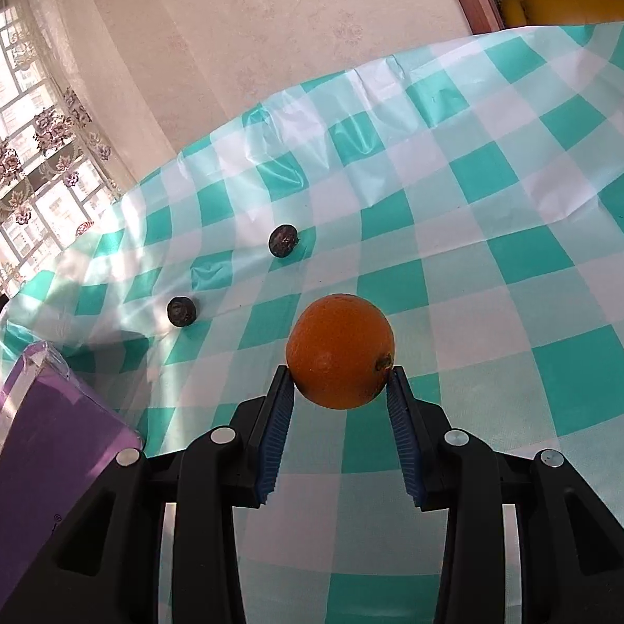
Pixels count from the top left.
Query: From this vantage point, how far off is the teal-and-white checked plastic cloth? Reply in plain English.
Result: The depth is 23.1 cm.
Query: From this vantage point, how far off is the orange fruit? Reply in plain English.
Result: The depth is 10.8 cm.
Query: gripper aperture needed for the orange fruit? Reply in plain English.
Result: Probably around 3.8 cm.
